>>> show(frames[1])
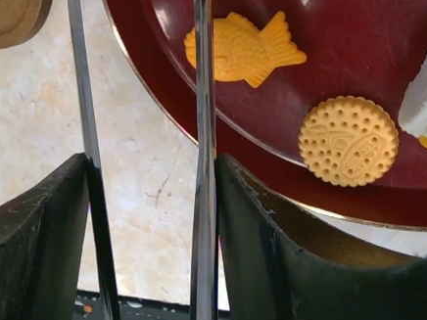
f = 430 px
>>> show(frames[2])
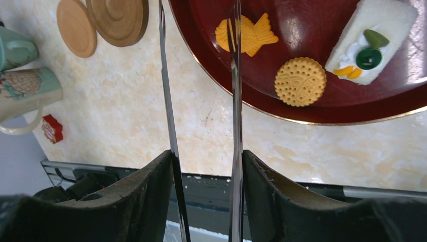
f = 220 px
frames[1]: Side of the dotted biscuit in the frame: right.
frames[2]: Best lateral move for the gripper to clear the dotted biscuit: left.
